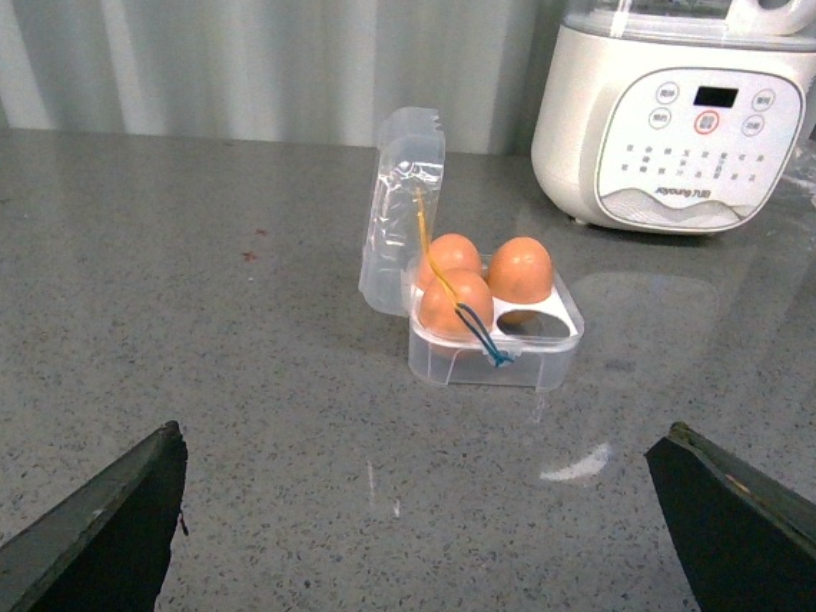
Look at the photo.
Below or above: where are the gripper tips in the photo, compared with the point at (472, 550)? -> above
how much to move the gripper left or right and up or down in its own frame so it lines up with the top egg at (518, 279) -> 8.4 cm to the right / 8.2 cm down
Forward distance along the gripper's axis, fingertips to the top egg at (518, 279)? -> 23.8 cm
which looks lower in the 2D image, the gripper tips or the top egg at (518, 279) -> the gripper tips
